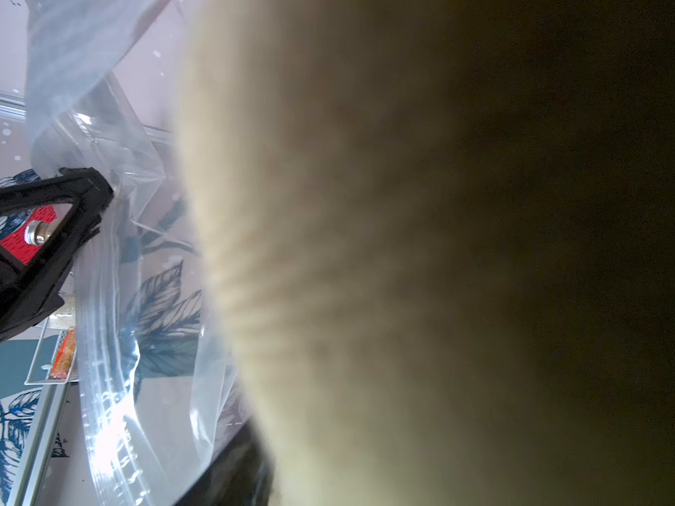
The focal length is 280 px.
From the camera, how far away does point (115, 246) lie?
172 mm

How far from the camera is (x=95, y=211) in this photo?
0.17 m

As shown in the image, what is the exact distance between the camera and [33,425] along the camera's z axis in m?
0.54

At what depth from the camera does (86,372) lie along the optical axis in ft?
0.49

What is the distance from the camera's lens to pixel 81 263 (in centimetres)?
17.3

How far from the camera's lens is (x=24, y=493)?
516 mm

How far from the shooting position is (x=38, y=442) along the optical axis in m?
0.54

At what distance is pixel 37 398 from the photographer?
1.893 ft

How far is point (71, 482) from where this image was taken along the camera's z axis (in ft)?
1.84
